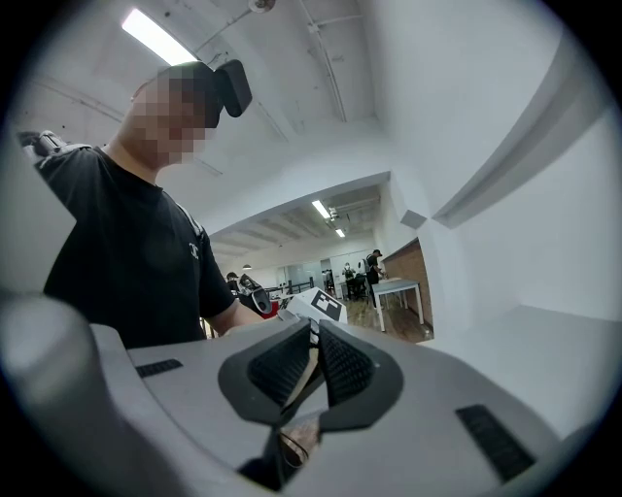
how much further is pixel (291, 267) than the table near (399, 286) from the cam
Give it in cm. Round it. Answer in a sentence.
Along the optical axis, pixel (291, 267) is offset behind the table near (399, 286) by 280 cm.
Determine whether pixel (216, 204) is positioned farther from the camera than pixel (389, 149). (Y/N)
Y.
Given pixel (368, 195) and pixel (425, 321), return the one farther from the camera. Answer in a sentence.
Of pixel (368, 195) and pixel (425, 321), the one with the larger depth is pixel (368, 195).
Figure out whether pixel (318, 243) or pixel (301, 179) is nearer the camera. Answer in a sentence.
Comparing how far pixel (301, 179) and pixel (318, 243) are from the camera, the nearer is pixel (301, 179).
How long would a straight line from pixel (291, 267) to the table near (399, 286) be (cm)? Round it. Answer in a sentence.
Taking depth into account, pixel (291, 267) and the table near (399, 286) are 369 cm apart.
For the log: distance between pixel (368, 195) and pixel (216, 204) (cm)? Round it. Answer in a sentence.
Between pixel (368, 195) and pixel (216, 204), the distance is 351 cm.
